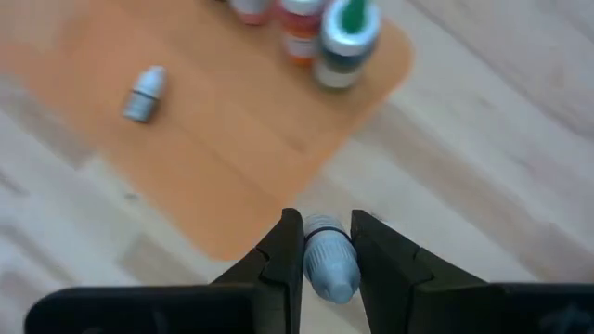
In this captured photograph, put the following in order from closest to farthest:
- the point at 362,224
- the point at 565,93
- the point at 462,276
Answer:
the point at 462,276 < the point at 362,224 < the point at 565,93

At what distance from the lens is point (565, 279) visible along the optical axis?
10.05 inches

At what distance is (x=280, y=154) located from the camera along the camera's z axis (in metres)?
0.257

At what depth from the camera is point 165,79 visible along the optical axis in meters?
0.258

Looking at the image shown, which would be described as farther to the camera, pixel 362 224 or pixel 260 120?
pixel 260 120

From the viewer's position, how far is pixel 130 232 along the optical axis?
0.262 metres

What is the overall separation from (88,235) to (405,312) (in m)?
0.289

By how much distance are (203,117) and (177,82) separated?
3.8cm

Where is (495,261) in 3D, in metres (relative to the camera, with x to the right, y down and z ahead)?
(0.168, 0.079, 0.256)

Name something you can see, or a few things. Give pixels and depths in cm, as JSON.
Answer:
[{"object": "pale-capped bottle", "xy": [329, 262], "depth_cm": 8.6}]

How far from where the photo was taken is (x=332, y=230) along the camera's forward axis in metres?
0.100

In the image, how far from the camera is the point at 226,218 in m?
0.259

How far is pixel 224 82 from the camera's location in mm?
257

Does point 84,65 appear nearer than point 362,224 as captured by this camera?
No

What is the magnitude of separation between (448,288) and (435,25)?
0.855 feet

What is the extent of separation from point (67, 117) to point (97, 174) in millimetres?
57

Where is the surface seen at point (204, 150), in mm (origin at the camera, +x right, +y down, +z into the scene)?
(-80, -16, 258)

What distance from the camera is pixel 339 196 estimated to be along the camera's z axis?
0.257 meters
